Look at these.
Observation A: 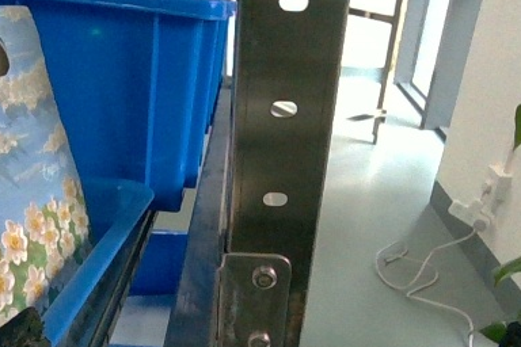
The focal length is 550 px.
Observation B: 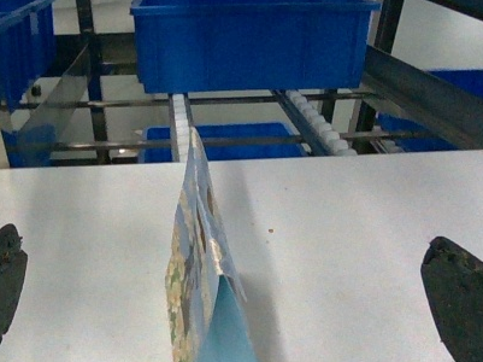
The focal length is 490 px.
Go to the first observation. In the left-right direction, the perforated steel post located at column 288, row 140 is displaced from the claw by 19 mm to the right.
